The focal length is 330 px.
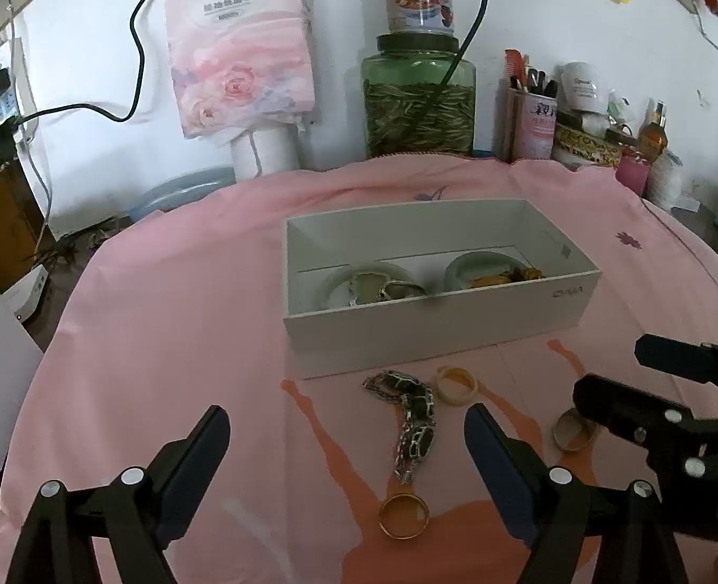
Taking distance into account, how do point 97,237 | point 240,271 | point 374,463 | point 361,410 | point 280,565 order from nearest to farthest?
point 280,565, point 374,463, point 361,410, point 240,271, point 97,237

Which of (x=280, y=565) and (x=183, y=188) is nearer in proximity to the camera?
(x=280, y=565)

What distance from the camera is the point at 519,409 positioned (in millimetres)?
147

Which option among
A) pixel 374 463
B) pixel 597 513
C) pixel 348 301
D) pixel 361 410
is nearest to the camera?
pixel 597 513

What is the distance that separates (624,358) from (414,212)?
178mm

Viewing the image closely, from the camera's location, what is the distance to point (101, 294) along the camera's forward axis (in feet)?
0.736

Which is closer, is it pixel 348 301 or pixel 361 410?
pixel 361 410

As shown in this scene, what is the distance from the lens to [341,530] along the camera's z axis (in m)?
0.109

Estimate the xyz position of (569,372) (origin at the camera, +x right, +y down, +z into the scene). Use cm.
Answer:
(12.5, 4.5, 15.9)

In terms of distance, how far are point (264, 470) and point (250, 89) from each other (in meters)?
0.287

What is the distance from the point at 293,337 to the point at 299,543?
0.305 feet

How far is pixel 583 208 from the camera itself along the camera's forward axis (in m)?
0.308

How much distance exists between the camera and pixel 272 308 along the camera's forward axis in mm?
210

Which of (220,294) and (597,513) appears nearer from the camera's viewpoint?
(597,513)

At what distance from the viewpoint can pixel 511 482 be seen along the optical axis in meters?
0.069

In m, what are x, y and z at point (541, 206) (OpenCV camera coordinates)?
(0.196, -0.095, 0.306)

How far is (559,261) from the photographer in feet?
0.648

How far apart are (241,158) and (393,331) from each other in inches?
9.82

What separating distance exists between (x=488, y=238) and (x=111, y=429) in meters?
0.297

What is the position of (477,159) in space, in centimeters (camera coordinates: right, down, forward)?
(12.4, -14.0, 30.9)

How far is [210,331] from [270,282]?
0.056 meters

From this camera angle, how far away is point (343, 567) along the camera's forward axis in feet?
0.317

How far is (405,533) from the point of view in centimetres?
10.7
